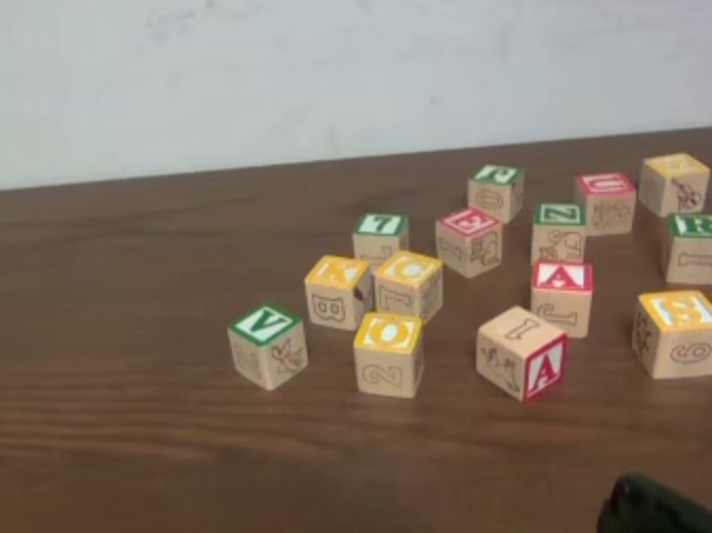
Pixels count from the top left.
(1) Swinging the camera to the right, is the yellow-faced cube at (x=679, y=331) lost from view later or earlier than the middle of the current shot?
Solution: later
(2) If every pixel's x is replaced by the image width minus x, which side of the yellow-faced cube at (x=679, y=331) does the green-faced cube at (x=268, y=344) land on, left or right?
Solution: right
